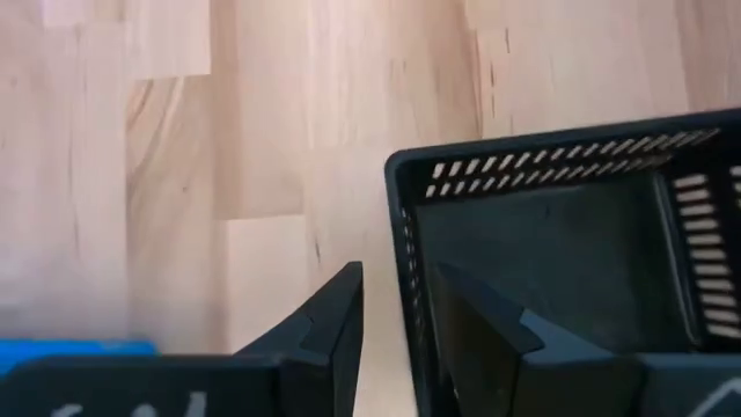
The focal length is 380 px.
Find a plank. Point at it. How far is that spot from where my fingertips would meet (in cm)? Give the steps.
Where the fingertips would meet: at (405, 276), depth ≈ 10.9 cm
Plank: at (266, 241), depth ≈ 19.0 cm
Forward = object depth − fingertip depth = 19.0 − 10.9 = 8.1 cm
Right of the fingertips ≈ -6.2 cm
Down from the fingertips ≈ -0.4 cm
Straight-line distance = √(forward² + right² + down²) = √(8.1² + (-6.2)² + (-0.4)²) = 10.2 cm
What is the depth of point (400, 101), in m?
0.198
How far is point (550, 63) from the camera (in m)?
0.200
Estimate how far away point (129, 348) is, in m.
0.175
